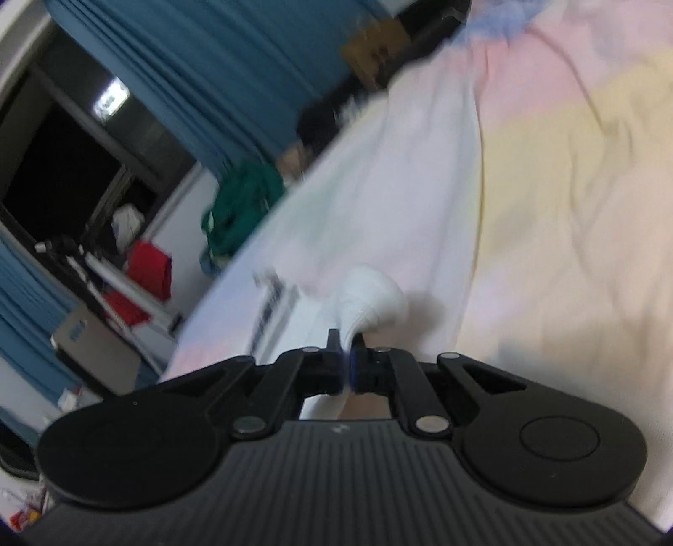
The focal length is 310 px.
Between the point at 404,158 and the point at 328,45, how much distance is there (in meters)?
1.53

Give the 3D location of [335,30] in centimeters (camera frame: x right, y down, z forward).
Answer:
(-3.8, -129.0, 135.4)

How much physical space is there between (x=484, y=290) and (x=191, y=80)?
5.404 ft

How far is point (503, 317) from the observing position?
0.15 metres

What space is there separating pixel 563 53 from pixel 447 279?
0.29 metres

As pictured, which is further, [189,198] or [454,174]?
[189,198]

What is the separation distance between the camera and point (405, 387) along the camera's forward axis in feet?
0.24

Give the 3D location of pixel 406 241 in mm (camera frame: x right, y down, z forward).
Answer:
(49, -18, 237)

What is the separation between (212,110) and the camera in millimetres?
1316

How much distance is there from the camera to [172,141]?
59.07 inches

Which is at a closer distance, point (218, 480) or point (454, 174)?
point (218, 480)

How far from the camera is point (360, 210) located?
312 millimetres

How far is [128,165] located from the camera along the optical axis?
145.0cm

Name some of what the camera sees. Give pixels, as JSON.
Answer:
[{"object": "garment", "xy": [369, 300]}]

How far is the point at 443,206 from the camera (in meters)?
0.23

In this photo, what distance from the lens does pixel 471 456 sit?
45 mm

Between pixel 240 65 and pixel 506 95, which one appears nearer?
pixel 506 95

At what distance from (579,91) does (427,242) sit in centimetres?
20.0
